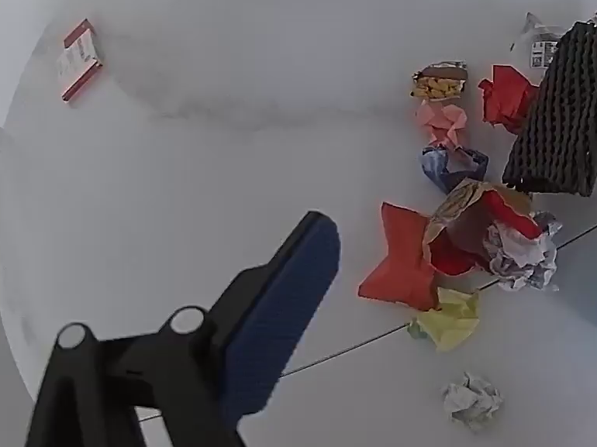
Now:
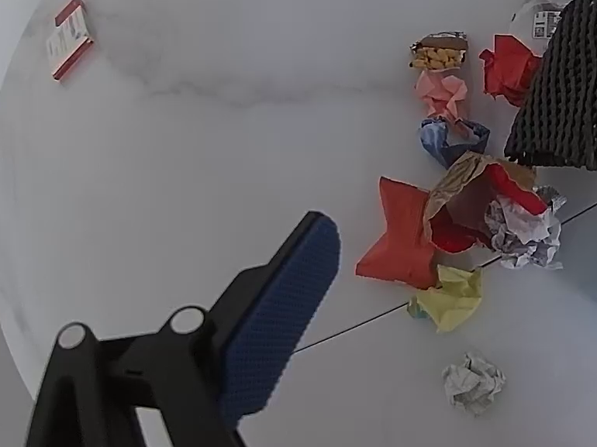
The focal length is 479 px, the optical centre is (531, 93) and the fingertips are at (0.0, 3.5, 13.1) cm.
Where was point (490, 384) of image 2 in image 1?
[488, 402]
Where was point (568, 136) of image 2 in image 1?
[562, 163]
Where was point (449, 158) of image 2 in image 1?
[448, 184]
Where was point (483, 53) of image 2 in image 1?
[482, 83]
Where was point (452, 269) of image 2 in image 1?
[451, 292]
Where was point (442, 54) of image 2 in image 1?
[442, 84]
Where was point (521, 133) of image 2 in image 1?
[518, 160]
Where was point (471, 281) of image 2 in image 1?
[469, 303]
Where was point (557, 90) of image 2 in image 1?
[553, 118]
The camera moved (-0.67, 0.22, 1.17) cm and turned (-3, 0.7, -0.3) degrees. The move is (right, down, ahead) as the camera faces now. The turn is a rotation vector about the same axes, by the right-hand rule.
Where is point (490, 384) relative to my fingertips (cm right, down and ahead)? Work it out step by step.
In image 1: (488, 402)
Lens distortion: too large to triangulate
Depth by eye ≈ 27.4 cm
Right of the camera ≈ -2.8 cm
Down from the camera ≈ 19.3 cm
Offset = (right, down, depth) - fingertips = (-2.8, 19.3, 27.4) - (0.0, 3.5, 13.1) = (-2.8, 15.8, 14.3) cm
Would closing now pinch that exact spot? no
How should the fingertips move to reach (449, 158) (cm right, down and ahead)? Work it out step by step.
In image 1: (448, 184)
Lens distortion: small
Corrected for the turn = (448, 184) rotated by (3, -0.7, 0.3) degrees = (442, 158)
Disparity in x = 442 - 449 = -7 px, too small to triangulate
Depth by eye ≈ 33.6 cm
Right of the camera ≈ -5.9 cm
Down from the camera ≈ 4.7 cm
Offset = (right, down, depth) - fingertips = (-5.9, 4.7, 33.6) - (0.0, 3.5, 13.1) = (-5.9, 1.2, 20.5) cm
Would closing now pinch that exact spot? no
